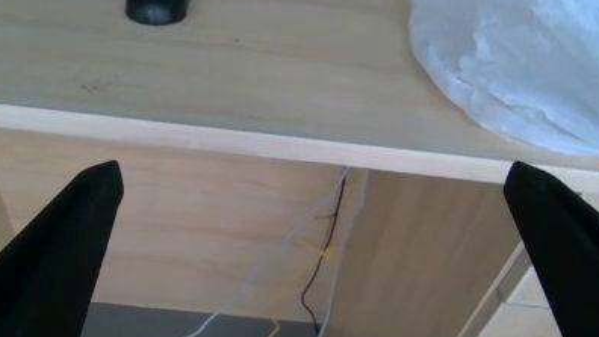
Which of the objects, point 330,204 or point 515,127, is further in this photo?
point 330,204

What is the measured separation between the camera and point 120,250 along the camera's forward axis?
112.0 centimetres

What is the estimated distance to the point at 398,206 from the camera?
72.8cm

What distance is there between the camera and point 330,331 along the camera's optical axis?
44.14 inches

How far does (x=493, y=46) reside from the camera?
13.82 inches

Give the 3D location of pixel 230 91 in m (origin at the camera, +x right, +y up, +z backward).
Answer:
(-0.046, 0.053, -0.340)

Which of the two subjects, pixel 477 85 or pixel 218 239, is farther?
pixel 218 239

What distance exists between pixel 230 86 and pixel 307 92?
0.054 metres

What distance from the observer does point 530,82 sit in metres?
0.322

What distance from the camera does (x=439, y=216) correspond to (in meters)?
0.577

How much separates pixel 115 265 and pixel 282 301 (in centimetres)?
41.6

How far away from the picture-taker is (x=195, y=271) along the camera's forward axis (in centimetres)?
116.6

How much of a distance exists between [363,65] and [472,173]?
129mm

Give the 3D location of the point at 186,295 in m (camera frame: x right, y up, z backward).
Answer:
(-0.284, -0.325, -1.233)

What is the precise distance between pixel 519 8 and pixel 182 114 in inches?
8.80

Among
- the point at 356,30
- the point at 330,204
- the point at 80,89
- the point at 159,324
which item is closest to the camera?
the point at 80,89

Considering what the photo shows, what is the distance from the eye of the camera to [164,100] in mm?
319
